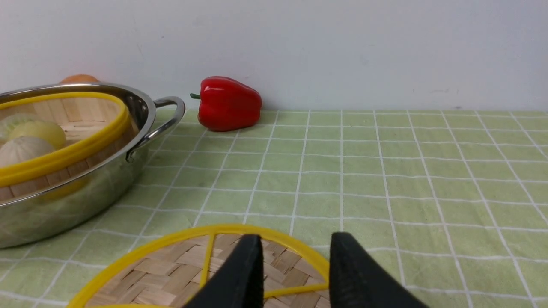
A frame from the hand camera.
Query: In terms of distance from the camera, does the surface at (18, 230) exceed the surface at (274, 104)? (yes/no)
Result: No
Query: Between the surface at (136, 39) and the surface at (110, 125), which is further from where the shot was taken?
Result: surface at (136, 39)
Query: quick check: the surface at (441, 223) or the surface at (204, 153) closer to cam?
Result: surface at (441, 223)
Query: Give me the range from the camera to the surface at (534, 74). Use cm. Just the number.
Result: 53.4
